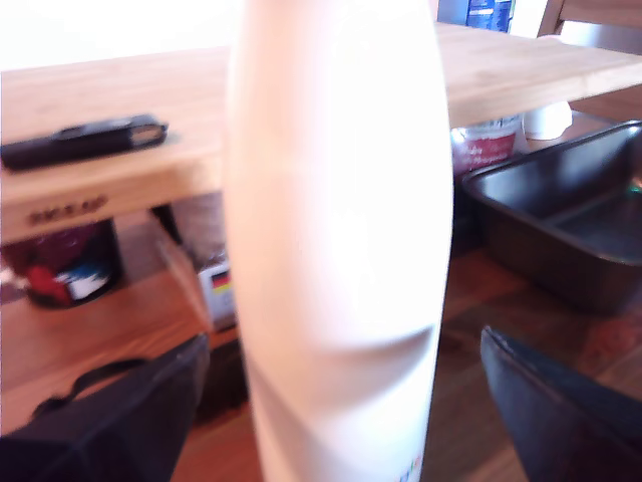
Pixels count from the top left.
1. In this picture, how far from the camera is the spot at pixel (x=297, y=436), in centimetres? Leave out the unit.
12.3
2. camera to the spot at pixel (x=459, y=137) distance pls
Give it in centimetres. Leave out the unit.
35.6
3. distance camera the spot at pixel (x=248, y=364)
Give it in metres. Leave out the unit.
0.122
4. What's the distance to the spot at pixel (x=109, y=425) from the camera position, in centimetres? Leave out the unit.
8.6
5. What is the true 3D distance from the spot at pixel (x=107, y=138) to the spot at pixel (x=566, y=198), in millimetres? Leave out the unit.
375
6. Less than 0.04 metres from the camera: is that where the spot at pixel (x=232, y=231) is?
No.
